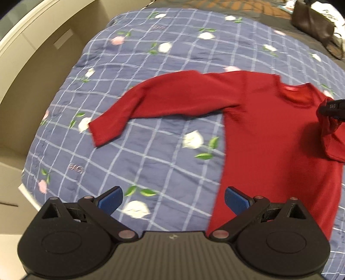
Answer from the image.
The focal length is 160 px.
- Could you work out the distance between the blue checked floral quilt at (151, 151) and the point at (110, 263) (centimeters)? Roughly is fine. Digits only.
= 34
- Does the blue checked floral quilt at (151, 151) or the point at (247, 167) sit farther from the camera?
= blue checked floral quilt at (151, 151)
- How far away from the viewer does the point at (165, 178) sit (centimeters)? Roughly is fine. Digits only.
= 35
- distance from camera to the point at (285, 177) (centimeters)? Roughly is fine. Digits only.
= 30
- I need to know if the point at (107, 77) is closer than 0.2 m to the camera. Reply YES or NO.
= NO.
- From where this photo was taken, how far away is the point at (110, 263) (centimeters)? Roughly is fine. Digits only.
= 4
